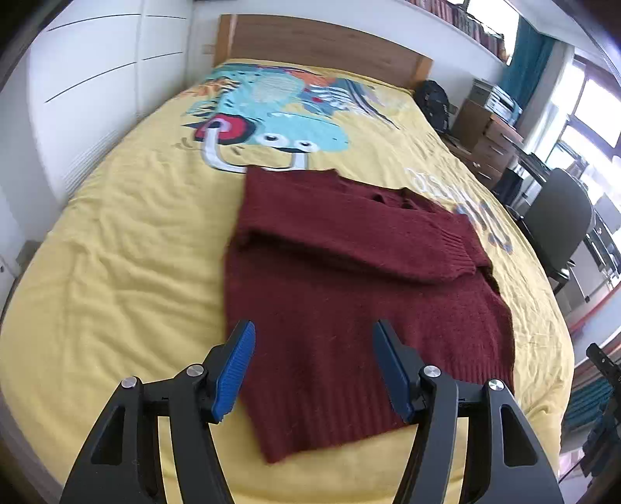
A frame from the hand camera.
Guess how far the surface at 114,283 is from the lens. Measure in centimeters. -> 26.5 centimeters.
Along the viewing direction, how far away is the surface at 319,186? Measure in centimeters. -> 44.6 centimeters.
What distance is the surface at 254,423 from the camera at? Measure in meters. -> 0.200 meters.
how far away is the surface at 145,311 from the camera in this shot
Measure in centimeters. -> 25.7 centimeters.
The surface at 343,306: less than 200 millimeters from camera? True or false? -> False.
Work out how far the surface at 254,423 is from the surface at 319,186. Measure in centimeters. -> 40.4 centimeters.
